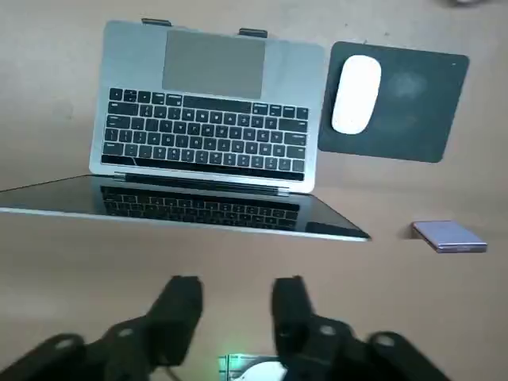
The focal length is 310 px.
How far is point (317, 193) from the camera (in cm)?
52.0
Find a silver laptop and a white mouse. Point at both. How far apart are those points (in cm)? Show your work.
Silver laptop: pixel (196, 105), depth ≈ 41.6 cm
White mouse: pixel (360, 77), depth ≈ 44.2 cm
Gap in the image plane ≈ 23.7 cm
Depth gap = 44.2 - 41.6 = 2.6 cm
Total distance = √(gap in the image plane² + depth gap²) = √(23.7² + 2.6²) = 23.8 cm
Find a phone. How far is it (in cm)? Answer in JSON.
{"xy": [447, 236], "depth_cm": 48.1}
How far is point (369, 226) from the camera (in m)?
0.539
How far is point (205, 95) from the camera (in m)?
0.417
